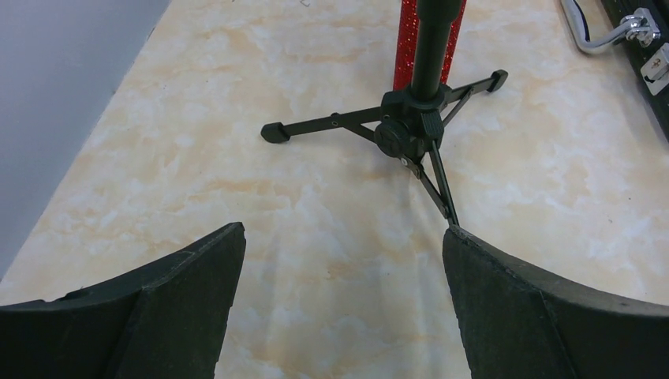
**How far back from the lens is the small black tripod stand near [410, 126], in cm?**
19.1cm

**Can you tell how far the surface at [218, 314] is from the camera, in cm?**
12.1cm

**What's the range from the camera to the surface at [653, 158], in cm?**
23.4cm

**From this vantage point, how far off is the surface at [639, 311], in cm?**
5.8cm

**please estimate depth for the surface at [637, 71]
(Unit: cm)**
26.7cm

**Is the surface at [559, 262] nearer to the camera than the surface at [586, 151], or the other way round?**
the surface at [559, 262]

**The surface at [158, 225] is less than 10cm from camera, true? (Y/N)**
N

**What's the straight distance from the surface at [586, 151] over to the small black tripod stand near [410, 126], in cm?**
14.6cm

